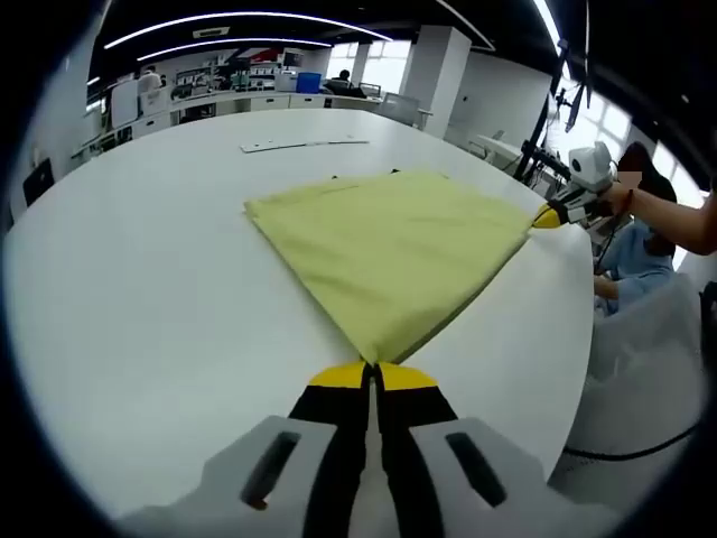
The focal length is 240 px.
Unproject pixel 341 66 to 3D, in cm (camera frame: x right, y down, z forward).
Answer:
(-76.1, -544.3, 482.3)

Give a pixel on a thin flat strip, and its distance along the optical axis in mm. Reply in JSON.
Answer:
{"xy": [301, 144], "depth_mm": 411}

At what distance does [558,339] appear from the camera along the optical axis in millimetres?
166

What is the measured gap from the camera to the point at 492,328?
0.16 meters

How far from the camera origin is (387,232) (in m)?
0.22

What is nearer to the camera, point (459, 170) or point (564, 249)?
point (564, 249)

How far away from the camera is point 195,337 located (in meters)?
0.11

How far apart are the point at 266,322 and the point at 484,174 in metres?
0.62

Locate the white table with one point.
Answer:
[133,290]

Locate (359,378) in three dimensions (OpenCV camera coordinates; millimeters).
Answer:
(-4, 50, 95)

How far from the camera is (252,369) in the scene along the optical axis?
0.363 ft

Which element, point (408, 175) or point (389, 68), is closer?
point (408, 175)

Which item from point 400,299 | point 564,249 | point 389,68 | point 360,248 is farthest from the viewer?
point 389,68

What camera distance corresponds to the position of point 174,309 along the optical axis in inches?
4.72

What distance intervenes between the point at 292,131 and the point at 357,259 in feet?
1.55

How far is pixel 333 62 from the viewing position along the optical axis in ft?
15.95

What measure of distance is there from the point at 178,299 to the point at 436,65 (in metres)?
4.96

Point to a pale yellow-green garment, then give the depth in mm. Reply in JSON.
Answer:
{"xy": [387, 247], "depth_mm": 204}

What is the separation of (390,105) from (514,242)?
302.2 centimetres

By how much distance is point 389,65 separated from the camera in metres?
4.28
